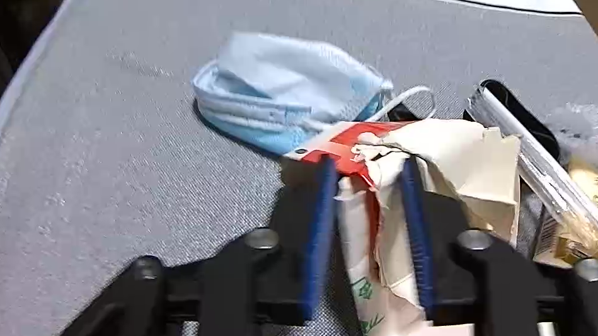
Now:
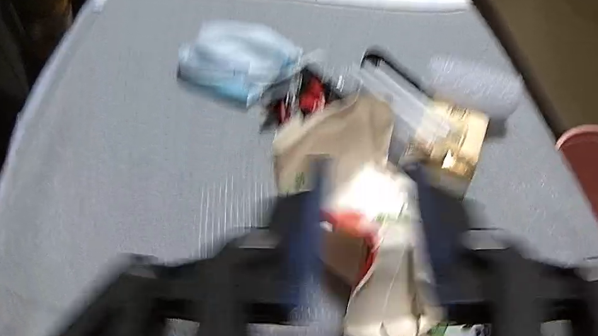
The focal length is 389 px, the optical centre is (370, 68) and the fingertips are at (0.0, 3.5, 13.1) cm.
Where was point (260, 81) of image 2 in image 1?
[328, 123]
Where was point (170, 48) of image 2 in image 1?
[185, 58]
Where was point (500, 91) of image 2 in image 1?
out of view
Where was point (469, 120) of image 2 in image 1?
out of view
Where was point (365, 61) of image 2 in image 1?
[479, 97]
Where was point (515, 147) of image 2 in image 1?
out of view
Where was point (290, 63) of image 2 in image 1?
[373, 100]
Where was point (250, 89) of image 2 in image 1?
[312, 139]
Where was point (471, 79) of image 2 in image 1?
out of view
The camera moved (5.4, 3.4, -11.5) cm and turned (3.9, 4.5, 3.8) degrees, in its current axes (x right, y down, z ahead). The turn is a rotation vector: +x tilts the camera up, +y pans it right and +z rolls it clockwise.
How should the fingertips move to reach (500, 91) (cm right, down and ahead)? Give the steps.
Same point in image 1: out of view, so can't triangulate
Estimated depth ≈ 31.6 cm
Right of the camera ≈ 11.0 cm
Down from the camera ≈ 2.0 cm
From the fingertips = (right, down, depth) − fingertips = (11.0, 2.0, 31.6) − (0.0, 3.5, 13.1) = (11.0, -1.5, 18.5) cm
If I closed now, would that point be between the fingertips? no
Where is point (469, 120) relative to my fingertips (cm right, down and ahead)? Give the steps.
Same point in image 1: out of view, so can't triangulate
Estimated depth ≈ 30.7 cm
Right of the camera ≈ 8.1 cm
Down from the camera ≈ 4.2 cm
From the fingertips = (right, down, depth) − fingertips = (8.1, 4.2, 30.7) − (0.0, 3.5, 13.1) = (8.1, 0.7, 17.6) cm
If I closed now, would that point be between the fingertips? no
